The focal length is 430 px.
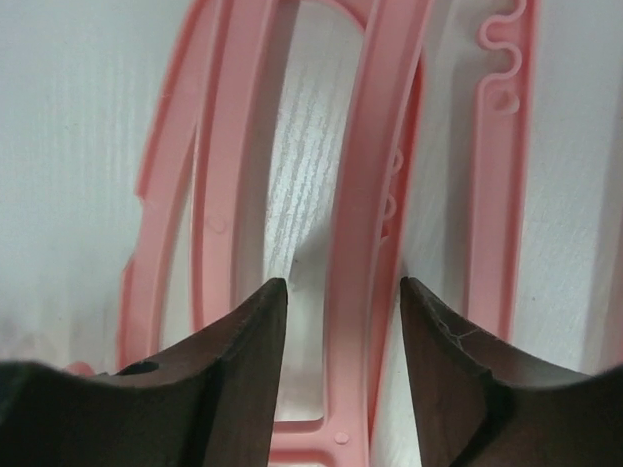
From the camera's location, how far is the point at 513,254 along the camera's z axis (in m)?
0.13

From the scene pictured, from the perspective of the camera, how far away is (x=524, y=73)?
0.11 m

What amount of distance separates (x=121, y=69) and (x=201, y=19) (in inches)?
1.32

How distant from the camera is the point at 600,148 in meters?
0.12

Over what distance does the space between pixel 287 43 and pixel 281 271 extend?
0.242 ft

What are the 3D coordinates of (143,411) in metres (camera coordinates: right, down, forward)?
(-0.019, 0.020, 0.049)

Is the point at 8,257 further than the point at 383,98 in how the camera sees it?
Yes

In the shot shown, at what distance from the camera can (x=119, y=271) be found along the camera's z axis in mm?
174

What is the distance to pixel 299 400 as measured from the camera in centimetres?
16.5

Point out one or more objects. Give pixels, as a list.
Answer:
- pink hangers [366, 195]

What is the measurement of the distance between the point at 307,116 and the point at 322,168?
0.02 m

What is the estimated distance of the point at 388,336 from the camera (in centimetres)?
14.8

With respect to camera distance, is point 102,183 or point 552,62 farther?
point 102,183

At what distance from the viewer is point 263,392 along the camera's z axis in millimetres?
106

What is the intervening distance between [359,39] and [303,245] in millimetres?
67

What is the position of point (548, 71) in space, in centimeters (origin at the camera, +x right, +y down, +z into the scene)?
(6.6, -4.5, 11.5)

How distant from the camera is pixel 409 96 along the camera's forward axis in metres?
0.12

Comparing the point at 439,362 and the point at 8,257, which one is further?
the point at 8,257
